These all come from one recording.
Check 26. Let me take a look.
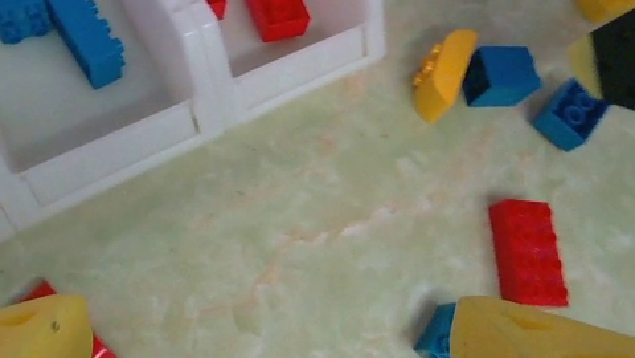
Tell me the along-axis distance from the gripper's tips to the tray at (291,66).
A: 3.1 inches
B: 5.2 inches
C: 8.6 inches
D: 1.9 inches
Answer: C: 8.6 inches
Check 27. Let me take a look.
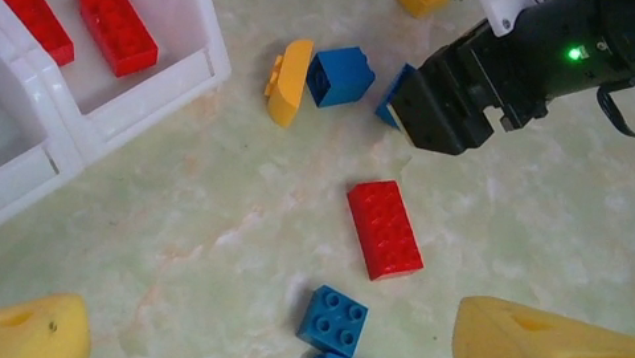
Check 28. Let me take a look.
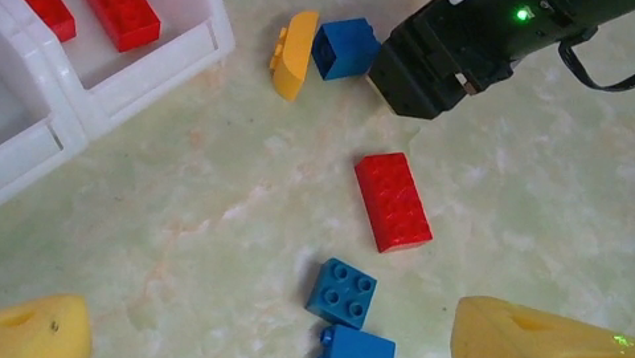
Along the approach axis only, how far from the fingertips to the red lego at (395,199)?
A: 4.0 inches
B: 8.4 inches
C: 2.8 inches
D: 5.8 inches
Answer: B: 8.4 inches
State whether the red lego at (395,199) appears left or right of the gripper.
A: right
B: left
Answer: A: right
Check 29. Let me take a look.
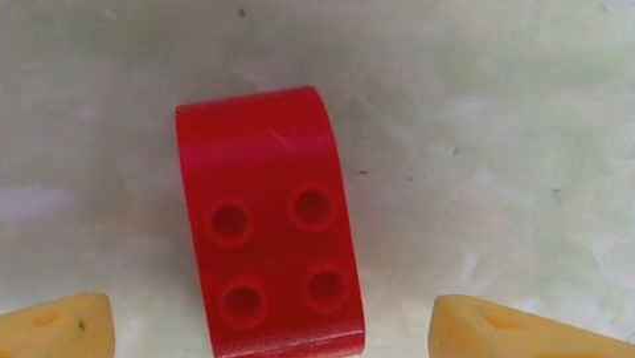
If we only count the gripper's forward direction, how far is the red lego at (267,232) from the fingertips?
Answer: 0.4 inches
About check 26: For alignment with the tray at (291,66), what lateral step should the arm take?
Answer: Right 0.4 inches
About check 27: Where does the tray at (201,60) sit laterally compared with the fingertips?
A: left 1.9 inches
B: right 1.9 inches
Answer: A: left 1.9 inches
